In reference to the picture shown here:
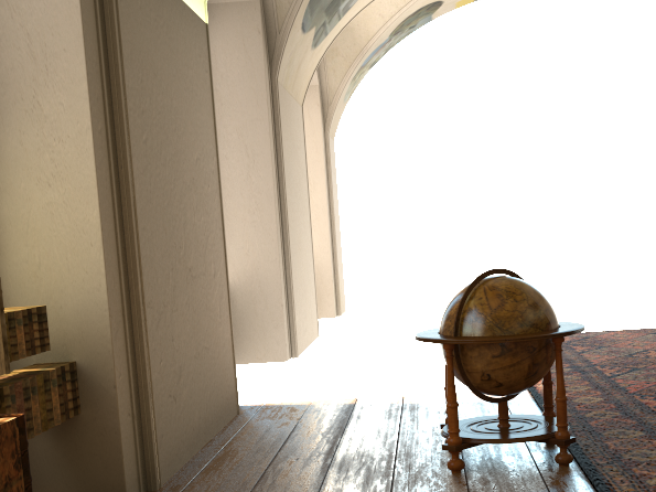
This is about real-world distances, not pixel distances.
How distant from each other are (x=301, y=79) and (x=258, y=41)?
2.74 metres

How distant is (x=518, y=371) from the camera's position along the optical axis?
6.91m

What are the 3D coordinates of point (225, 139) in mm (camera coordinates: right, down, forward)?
(-1481, -1534, 14595)

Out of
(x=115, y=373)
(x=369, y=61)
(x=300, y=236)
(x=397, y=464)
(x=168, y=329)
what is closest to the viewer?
(x=115, y=373)

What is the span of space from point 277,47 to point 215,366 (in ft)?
22.5

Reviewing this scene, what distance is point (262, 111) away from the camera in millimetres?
14531

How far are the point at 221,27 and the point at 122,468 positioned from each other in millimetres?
9151

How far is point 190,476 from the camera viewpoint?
7494mm

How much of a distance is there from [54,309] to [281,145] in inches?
337

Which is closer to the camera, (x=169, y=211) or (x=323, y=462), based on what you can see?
(x=323, y=462)

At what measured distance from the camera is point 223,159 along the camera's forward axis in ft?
47.9

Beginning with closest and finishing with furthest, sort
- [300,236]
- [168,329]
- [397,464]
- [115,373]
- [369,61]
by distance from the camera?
[115,373], [397,464], [168,329], [300,236], [369,61]

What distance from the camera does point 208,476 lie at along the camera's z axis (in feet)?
24.4

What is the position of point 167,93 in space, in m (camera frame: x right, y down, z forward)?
(-1.33, -1.26, 8.38)

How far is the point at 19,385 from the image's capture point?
19.0ft

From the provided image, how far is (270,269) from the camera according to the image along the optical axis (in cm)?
1455

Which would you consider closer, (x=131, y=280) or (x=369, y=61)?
(x=131, y=280)

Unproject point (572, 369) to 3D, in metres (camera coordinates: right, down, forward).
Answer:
(2.93, 1.46, 11.46)

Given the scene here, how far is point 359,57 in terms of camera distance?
22120 mm

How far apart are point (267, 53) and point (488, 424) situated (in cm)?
871

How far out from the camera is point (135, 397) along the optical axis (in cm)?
708

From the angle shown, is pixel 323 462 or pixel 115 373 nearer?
pixel 115 373

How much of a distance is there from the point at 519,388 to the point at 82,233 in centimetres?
327
